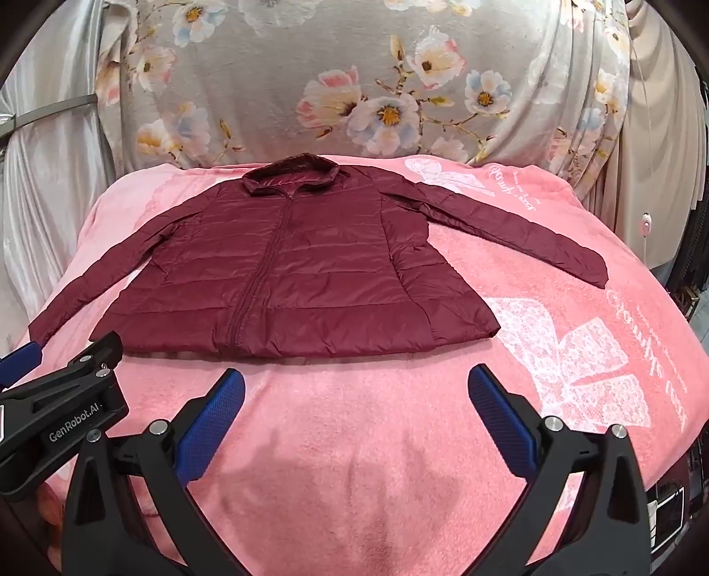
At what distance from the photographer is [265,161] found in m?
0.728

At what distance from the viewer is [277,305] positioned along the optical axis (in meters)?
0.284

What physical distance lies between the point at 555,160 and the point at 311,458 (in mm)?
1049

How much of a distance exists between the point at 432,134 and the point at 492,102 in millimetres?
228

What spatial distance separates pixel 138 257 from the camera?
0.386 metres

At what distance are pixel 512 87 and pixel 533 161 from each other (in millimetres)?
266

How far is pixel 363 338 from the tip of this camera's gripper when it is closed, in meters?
0.121

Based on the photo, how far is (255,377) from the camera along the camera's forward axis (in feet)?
0.793

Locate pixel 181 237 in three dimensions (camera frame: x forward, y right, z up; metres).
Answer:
(0.437, -0.328, 0.095)

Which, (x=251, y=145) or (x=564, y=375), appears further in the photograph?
(x=251, y=145)

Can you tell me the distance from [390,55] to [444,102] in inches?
8.18

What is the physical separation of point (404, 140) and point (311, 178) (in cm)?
32.3

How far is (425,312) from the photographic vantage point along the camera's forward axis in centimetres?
27.0

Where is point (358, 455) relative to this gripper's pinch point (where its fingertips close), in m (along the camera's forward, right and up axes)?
(0.057, 0.002, -0.096)

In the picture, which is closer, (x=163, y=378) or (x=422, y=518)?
(x=422, y=518)

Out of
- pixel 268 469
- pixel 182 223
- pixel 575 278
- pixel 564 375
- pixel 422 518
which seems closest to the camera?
pixel 422 518

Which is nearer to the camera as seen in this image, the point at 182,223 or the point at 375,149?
the point at 182,223

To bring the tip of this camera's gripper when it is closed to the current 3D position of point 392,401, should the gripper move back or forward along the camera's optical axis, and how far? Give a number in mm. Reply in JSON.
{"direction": "forward", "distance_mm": 96}

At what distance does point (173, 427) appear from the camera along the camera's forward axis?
6.3 centimetres

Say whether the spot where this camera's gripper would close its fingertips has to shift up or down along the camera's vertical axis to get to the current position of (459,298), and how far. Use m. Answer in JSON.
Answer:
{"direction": "up", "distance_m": 0.024}

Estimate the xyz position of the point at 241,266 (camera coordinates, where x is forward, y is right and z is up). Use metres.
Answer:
(0.350, -0.154, 0.030)

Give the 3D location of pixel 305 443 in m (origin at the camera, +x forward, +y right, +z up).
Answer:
(0.195, -0.039, -0.127)

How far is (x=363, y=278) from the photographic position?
324mm

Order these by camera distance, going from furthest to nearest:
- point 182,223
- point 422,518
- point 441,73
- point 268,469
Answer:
point 441,73 → point 182,223 → point 268,469 → point 422,518

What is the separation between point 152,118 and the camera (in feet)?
1.729

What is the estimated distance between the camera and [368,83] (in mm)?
571

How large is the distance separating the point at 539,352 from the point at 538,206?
50.1 cm
